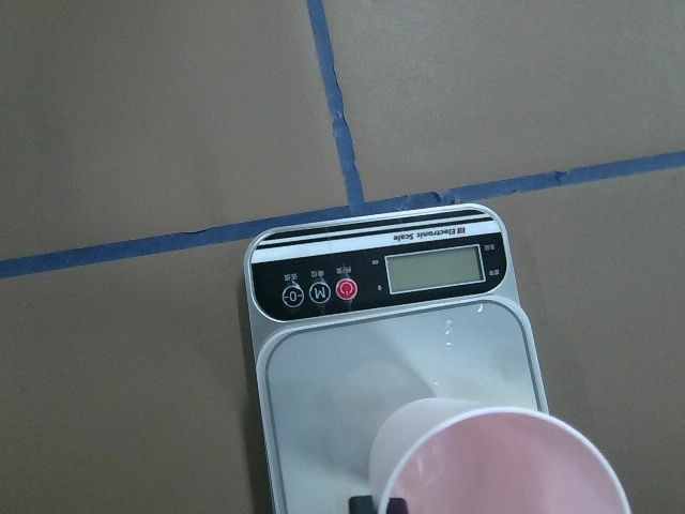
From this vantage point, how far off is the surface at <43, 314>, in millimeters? Maybe 275 millimeters.
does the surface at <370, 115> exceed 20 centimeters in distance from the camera Yes.
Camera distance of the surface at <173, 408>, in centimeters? Roughly 27.5 centimeters from the viewpoint.
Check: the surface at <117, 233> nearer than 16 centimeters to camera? No.
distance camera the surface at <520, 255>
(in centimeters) Depth: 30.4 centimeters.
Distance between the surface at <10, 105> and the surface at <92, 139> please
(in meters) They're about 0.052 meters apart.
